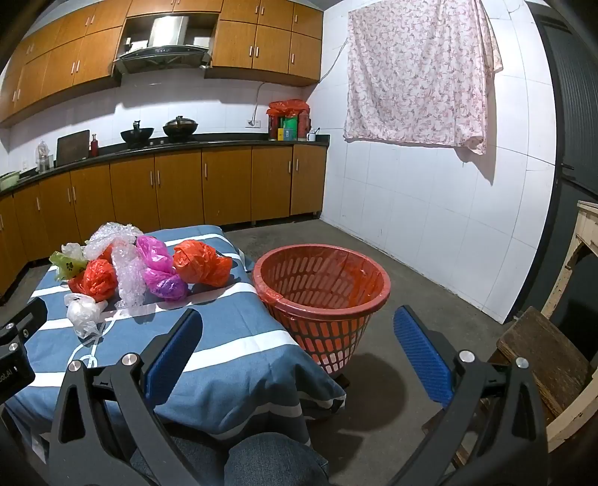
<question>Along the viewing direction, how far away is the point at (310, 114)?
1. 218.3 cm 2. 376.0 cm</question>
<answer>1</answer>
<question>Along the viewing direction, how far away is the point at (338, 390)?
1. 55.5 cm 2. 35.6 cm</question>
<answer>2</answer>
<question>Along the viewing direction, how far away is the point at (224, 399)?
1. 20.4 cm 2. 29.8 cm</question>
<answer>1</answer>
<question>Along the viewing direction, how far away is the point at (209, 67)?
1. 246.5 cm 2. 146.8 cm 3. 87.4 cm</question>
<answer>2</answer>
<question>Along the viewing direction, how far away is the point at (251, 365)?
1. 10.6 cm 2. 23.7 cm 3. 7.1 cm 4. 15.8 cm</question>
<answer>2</answer>
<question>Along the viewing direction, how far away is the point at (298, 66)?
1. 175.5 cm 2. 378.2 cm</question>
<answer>1</answer>
